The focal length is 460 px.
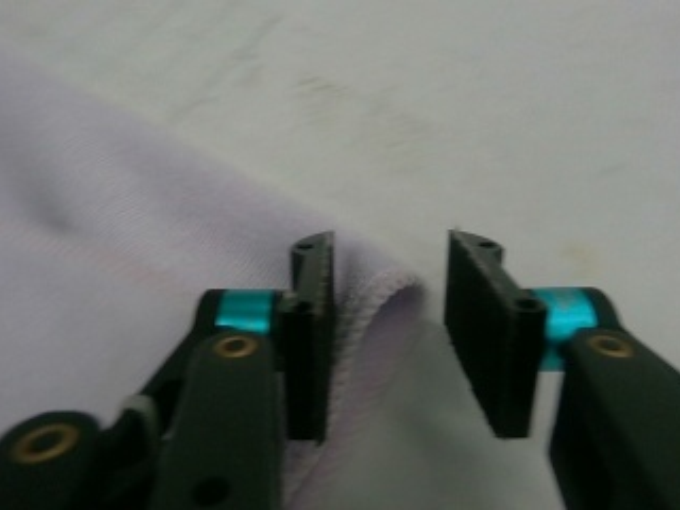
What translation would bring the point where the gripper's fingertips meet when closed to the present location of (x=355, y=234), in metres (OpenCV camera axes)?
(-0.006, -0.012, 0.006)

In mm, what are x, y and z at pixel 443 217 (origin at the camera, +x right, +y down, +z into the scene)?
(28, -10, 128)

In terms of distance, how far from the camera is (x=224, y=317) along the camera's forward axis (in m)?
0.077

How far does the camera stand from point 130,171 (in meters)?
0.125

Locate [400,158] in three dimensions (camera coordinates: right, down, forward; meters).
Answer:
(0.018, -0.029, 0.138)

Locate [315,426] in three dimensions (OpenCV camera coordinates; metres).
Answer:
(-0.004, 0.027, 0.073)

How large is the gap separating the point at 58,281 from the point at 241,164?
0.187ft

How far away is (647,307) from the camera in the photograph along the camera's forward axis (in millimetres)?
115

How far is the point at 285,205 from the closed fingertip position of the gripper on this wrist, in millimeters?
30

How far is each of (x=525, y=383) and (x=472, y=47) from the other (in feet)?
0.436

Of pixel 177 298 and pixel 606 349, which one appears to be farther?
pixel 177 298

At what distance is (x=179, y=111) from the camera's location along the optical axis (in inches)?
5.78

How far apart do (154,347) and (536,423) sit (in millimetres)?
80

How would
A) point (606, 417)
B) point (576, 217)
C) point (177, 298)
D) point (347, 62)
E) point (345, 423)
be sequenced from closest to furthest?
point (606, 417), point (345, 423), point (177, 298), point (576, 217), point (347, 62)

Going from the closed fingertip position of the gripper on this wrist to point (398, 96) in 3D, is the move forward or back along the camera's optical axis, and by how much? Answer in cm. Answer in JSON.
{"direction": "forward", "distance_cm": 3.8}

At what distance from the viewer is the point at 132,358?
99 millimetres

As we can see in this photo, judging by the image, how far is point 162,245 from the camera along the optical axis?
0.113 meters

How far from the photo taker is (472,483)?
96mm

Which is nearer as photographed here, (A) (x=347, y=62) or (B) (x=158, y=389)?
(B) (x=158, y=389)

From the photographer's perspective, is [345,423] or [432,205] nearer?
[345,423]

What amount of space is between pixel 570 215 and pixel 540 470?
0.068 metres

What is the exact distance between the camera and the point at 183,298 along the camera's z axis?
106 mm

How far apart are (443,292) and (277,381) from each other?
48 millimetres

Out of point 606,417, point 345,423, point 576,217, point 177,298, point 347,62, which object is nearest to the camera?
point 606,417

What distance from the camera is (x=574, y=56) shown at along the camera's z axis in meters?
0.161

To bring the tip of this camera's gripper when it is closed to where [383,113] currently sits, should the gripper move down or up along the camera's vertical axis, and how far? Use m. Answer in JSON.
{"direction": "up", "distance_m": 0.051}

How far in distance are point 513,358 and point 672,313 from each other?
2.87 inches
